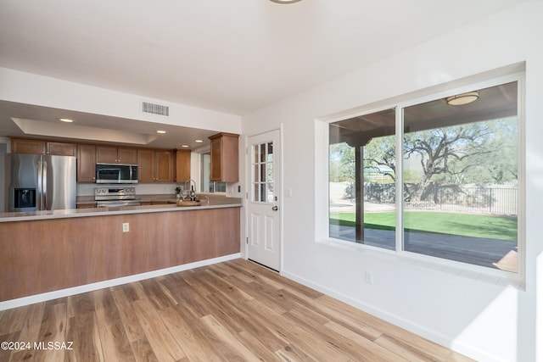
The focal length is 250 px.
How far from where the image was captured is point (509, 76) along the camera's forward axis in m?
1.79

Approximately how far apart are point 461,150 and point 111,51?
10.2 feet

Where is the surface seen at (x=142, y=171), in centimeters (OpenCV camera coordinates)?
(-304, -22, 582)

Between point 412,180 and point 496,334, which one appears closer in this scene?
point 496,334

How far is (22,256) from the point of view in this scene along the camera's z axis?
2648mm

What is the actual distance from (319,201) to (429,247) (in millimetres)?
1235

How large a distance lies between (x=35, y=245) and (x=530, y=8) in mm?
4787

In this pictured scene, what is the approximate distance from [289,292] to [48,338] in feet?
7.37

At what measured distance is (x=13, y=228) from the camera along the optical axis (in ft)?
8.55

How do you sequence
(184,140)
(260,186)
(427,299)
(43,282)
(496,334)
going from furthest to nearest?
(184,140) → (260,186) → (43,282) → (427,299) → (496,334)

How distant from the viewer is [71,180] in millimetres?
4598

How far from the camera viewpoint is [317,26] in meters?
1.87

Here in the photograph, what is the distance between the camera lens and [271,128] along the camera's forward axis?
370 cm

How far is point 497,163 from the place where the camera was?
1855 millimetres

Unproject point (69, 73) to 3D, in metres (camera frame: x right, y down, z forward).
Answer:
(-2.13, -1.14, 2.60)

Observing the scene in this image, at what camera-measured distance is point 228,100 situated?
138 inches

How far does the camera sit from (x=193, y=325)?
225 centimetres

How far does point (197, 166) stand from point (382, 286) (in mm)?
5111

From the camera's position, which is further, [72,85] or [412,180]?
[72,85]

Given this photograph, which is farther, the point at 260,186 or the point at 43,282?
the point at 260,186

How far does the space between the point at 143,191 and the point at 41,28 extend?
15.5 ft

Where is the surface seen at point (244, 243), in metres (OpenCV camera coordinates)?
(-0.46, 1.09, 4.28)

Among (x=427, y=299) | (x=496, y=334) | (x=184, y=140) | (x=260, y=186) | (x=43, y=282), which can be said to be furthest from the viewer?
(x=184, y=140)
